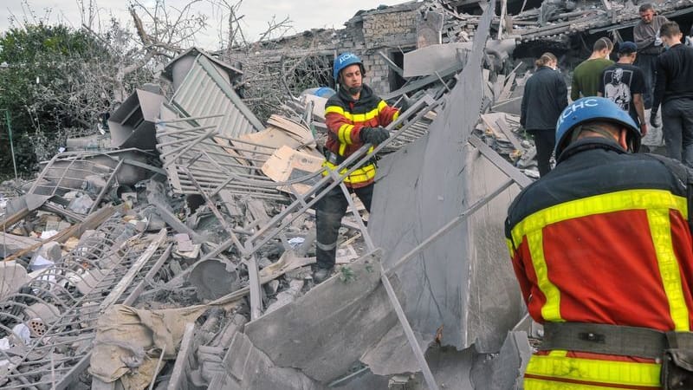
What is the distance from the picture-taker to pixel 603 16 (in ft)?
43.2

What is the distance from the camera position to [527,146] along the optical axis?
756 centimetres

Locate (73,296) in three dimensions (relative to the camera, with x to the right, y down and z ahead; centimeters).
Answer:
(-226, 84, 457)

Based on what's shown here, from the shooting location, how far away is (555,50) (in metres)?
14.3

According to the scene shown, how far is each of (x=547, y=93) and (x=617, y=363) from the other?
13.8ft

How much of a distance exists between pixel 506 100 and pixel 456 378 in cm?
743

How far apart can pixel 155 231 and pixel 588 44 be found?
1199 cm

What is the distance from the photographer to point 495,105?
8.89m

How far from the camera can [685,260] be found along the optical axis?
1.50 m

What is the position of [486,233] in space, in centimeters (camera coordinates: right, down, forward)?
(65, 18, 256)

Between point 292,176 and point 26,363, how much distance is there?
353 cm

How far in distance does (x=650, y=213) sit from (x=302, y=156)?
559cm

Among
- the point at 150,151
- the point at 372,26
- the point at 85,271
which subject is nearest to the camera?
the point at 85,271

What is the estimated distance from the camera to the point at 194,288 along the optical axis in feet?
15.1

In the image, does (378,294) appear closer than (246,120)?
Yes

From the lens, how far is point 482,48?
2.38 meters

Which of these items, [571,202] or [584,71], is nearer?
[571,202]

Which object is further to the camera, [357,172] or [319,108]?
[319,108]

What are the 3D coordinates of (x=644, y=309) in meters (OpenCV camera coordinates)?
(0.79, 0.30, 1.47)

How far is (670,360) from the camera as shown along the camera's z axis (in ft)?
4.65

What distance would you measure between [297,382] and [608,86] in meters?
3.93

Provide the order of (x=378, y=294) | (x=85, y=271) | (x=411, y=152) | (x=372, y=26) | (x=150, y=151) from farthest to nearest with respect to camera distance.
(x=372, y=26) > (x=150, y=151) > (x=85, y=271) > (x=411, y=152) > (x=378, y=294)

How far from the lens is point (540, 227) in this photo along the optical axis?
1616 mm
